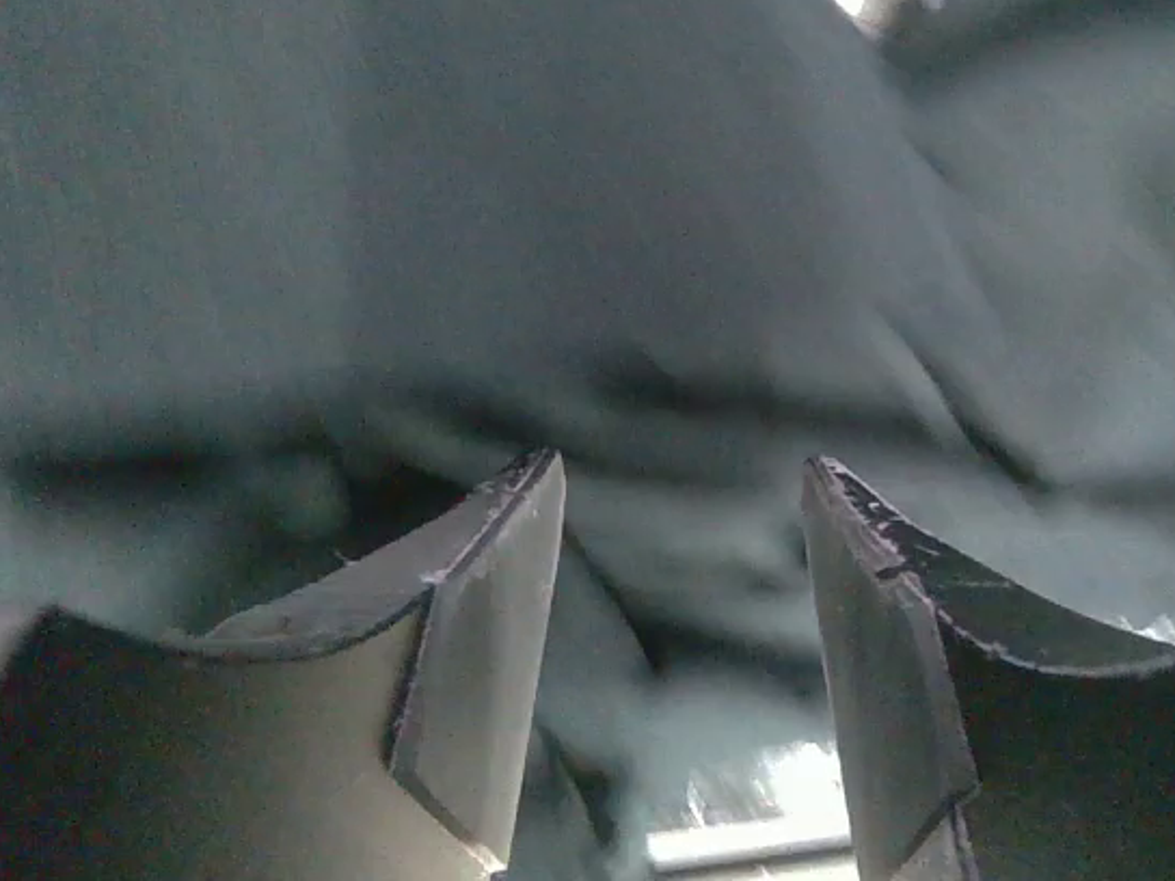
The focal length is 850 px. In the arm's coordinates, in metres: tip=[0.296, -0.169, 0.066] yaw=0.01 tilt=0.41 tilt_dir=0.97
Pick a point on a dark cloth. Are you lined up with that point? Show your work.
Dark cloth: pixel (538, 169)
Spot straight below the gripper: (623, 327)
Error right in the picture ≈ -0.017 m
Error up in the picture ≈ 0.039 m
Picture right, in the arm's axes = (cos(yaw), sin(yaw)) = (cos(0.01), sin(0.01)) = (1.000, 0.010)
Picture up, in the arm's axes = (-sin(yaw), cos(yaw)) = (-0.010, 1.000)
Move = error right × picture right + error up × picture up = -0.017 × (1.000, 0.010) + 0.039 × (-0.010, 1.000) = (-0.017, 0.039) m
New position = tip + move = (0.296, -0.169) + (-0.017, 0.039) = (0.279, -0.130) m
Length of the move = √((-0.017)² + 0.039²) = 0.043 m
Lined up (within 0.02 m)? 0.043 ≥ 0.02, so no
